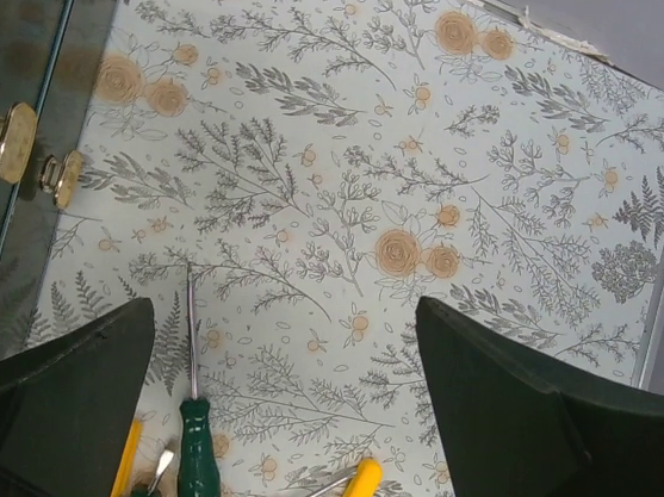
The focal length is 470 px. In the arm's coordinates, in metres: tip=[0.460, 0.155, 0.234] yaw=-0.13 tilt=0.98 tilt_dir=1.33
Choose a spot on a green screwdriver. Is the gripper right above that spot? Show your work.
Green screwdriver: at (198, 464)
Where the gripper would land: (244, 300)
Error right in the picture ≈ -0.032 m
Error up in the picture ≈ -0.114 m
Picture right, in the arm's axes = (cos(yaw), sin(yaw)) = (cos(-0.13), sin(-0.13)) = (0.992, -0.130)
Picture up, in the arm's axes = (-sin(yaw), cos(yaw)) = (0.130, 0.992)
Move = error right × picture right + error up × picture up = -0.032 × (0.992, -0.130) + (-0.114) × (0.130, 0.992) = (-0.047, -0.109) m
New position = tip + move = (0.460, 0.155) + (-0.047, -0.109) = (0.413, 0.046) m
Length of the move = √((-0.047)² + (-0.109)²) = 0.119 m
Lined up (within 0.02 m)? 0.119 ≥ 0.02, so no
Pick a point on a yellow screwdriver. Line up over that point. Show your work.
Yellow screwdriver: at (357, 486)
Where the gripper would land: (244, 300)
Error right in the picture ≈ 0.087 m
Error up in the picture ≈ -0.142 m
Picture right, in the arm's axes = (cos(yaw), sin(yaw)) = (cos(-0.13), sin(-0.13)) = (0.992, -0.130)
Picture up, in the arm's axes = (-sin(yaw), cos(yaw)) = (0.130, 0.992)
Move = error right × picture right + error up × picture up = 0.087 × (0.992, -0.130) + (-0.142) × (0.130, 0.992) = (0.068, -0.152) m
New position = tip + move = (0.460, 0.155) + (0.068, -0.152) = (0.528, 0.003) m
Length of the move = √(0.068² + (-0.152)²) = 0.167 m
Already lined up (within 0.02 m)? 0.167 ≥ 0.02, so no
